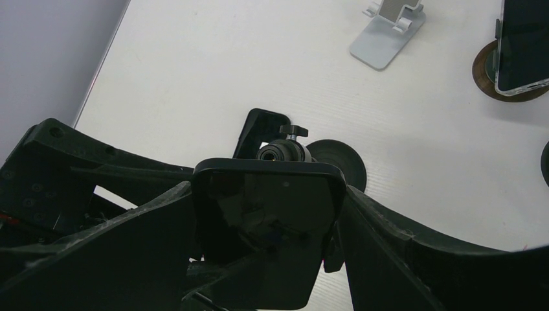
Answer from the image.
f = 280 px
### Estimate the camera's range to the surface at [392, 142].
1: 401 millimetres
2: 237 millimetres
1

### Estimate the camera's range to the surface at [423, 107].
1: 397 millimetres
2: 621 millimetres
1

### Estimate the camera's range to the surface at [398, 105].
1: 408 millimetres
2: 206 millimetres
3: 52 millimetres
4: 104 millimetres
1

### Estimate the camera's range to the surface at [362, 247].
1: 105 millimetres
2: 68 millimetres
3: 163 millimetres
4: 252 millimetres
1

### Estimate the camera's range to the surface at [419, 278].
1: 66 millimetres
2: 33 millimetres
1

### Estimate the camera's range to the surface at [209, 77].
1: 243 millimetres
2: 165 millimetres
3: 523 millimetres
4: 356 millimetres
3

